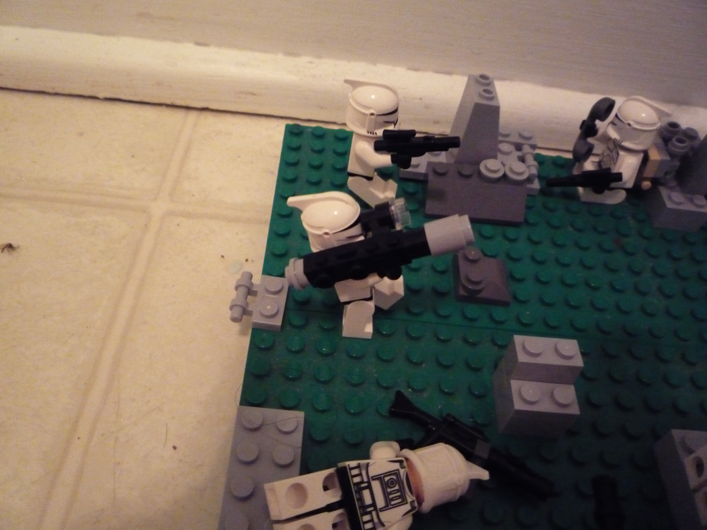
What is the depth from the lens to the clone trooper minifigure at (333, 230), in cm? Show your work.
Edges: (347, 194), (347, 337)
True size across the view ≈ 3.6 cm
Size in pixels = 337 - 194 = 143 px
Focal length ≈ 610 px
Depth = focal length * true size / size in pixels = 610 * 3.6 / 143 = 15.4 cm
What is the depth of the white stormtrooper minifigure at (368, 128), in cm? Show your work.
Edges: (370, 82), (374, 206)
True size across the view ≈ 3.7 cm
Size in pixels = sqrt((374 - 370)^2 + (206 - 82)^2) = 124 px
Depth = focal length * true size / size in pixels = 610 * 3.7 / 124 = 18.2 cm
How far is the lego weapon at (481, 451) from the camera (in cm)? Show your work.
Edges: (388, 412), (554, 490)
True size across the view ≈ 4.3 cm
Size in pixels = sqrt((554 - 388)^2 + (490 - 412)^2) = 183 px
Depth = focal length * true size / size in pixels = 610 * 4.3 / 183 = 14.3 cm
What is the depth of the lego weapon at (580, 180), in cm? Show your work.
Edges: (547, 186), (622, 178)
True size across the view ≈ 2.5 cm
Size in pixels = sqrt((622 - 547)^2 + (186 - 178)^2) = 75 px
Depth = focal length * true size / size in pixels = 610 * 2.5 / 75 = 20.3 cm
